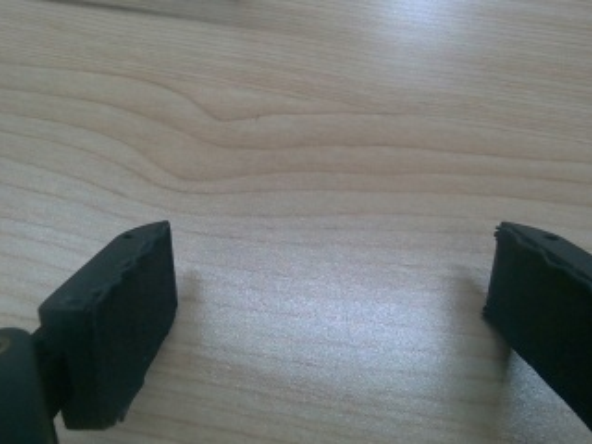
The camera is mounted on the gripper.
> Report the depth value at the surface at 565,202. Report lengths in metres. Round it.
Maybe 0.12 metres.
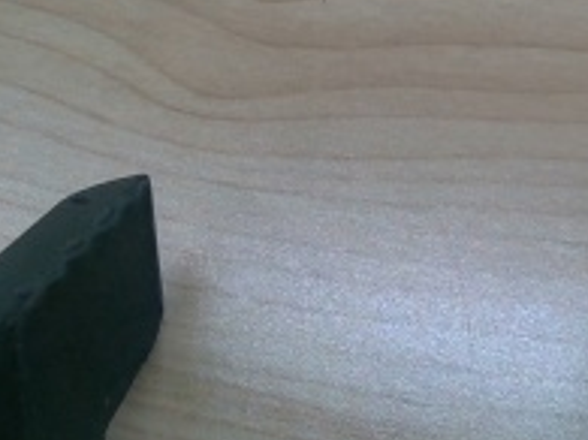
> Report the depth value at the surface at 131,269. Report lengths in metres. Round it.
Maybe 0.08 metres.
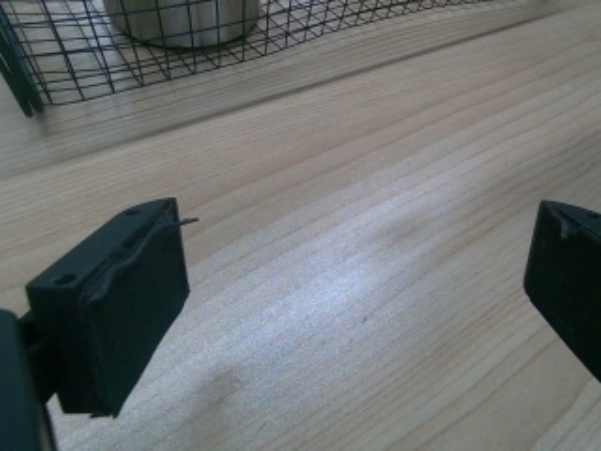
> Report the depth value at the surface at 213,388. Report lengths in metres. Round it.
Maybe 0.13 metres.
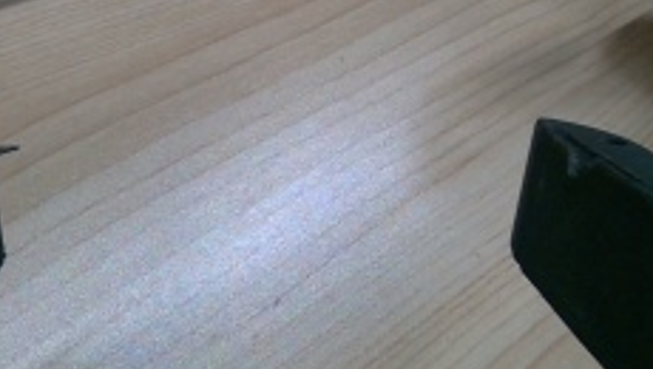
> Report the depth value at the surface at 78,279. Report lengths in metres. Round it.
Maybe 0.14 metres.
